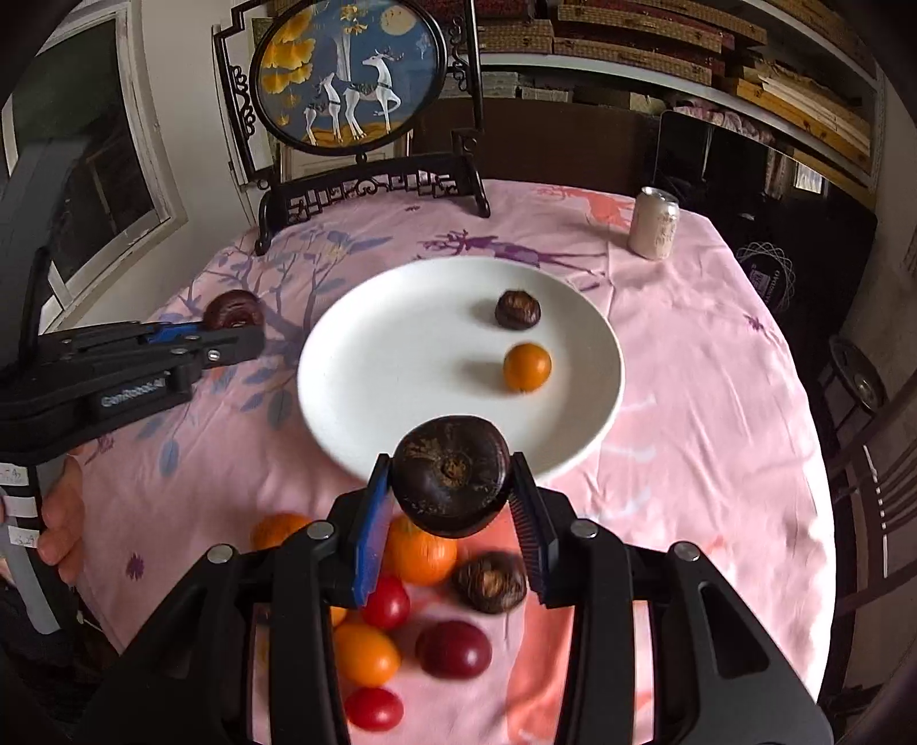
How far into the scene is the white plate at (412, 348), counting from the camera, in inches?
Approximately 12.1 inches.
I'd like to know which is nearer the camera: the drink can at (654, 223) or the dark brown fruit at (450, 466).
The dark brown fruit.
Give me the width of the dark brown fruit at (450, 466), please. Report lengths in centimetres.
Approximately 3.6 centimetres.
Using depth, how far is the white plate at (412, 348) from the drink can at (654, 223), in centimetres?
Approximately 34.4 centimetres.
